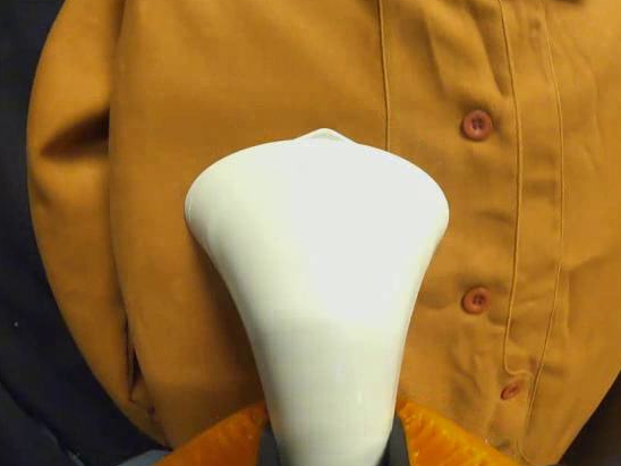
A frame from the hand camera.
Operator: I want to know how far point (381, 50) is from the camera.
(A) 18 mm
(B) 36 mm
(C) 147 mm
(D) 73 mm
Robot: (C)
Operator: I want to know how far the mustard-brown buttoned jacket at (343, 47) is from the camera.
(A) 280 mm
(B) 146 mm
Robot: (B)
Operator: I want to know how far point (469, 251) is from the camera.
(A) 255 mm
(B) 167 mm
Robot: (B)
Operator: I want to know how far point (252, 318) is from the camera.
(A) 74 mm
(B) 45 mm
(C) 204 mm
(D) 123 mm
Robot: (D)
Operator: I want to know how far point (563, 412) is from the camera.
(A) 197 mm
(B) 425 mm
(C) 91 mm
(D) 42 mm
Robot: (A)
